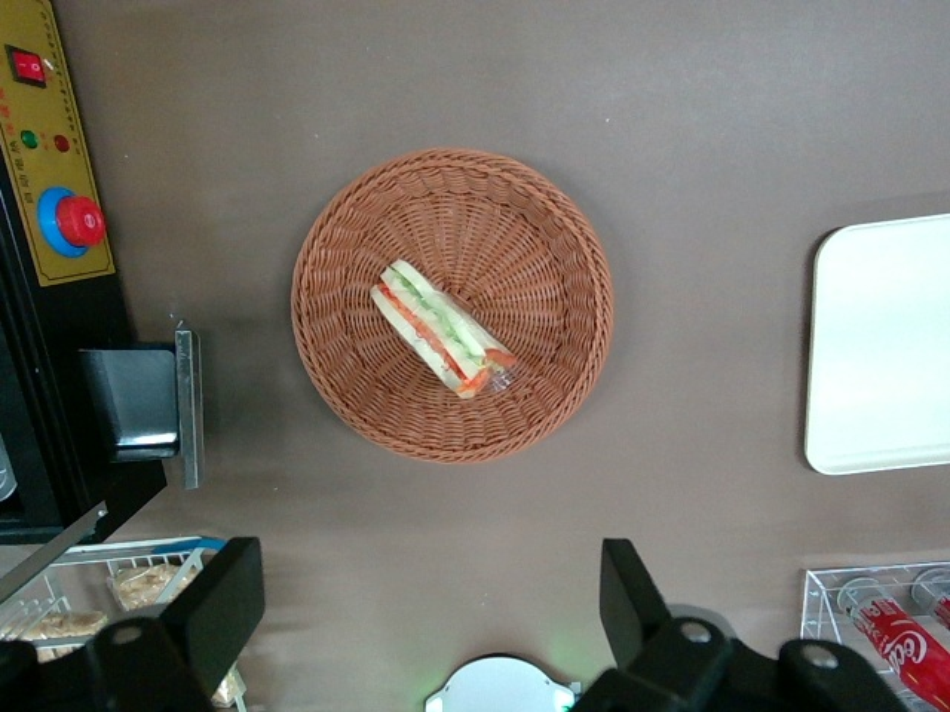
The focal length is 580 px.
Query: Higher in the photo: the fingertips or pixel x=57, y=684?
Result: The fingertips.
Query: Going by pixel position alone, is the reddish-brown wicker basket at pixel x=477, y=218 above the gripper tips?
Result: Yes.
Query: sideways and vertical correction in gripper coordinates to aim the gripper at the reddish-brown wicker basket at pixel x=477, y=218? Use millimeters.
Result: Right: 13 mm / up: 123 mm.
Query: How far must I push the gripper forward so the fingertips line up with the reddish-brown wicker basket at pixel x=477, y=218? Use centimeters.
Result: 40.1 cm.
